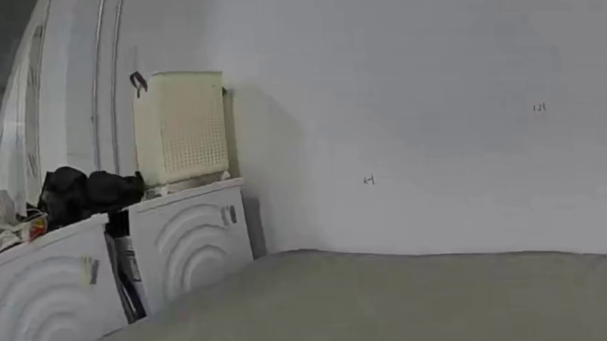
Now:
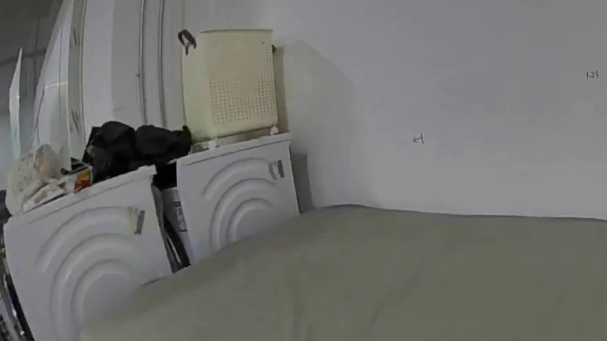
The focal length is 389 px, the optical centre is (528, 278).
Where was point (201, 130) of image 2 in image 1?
[153, 176]
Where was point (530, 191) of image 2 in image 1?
[484, 227]
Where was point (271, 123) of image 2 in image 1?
[222, 168]
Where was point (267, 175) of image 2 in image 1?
[220, 222]
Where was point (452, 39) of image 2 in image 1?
[400, 77]
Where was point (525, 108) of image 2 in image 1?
[475, 143]
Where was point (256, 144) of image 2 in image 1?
[208, 190]
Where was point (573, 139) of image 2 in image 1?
[524, 172]
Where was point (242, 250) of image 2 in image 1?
[197, 300]
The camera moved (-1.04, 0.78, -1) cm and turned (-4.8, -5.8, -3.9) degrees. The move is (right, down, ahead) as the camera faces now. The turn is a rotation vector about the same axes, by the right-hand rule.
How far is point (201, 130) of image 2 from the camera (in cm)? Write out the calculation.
Same point in image 1: (153, 176)
Lens distortion: too large to triangulate
Depth ≈ 111.2 cm
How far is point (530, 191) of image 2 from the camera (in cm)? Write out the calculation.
Same point in image 1: (484, 227)
Lens distortion: small
Without the rotation = (484, 227) rotated by (4.8, 5.8, 3.9) degrees = (528, 192)
Shift in x = 528 - 530 = -2 px, too small to triangulate
Depth ≈ 130.3 cm
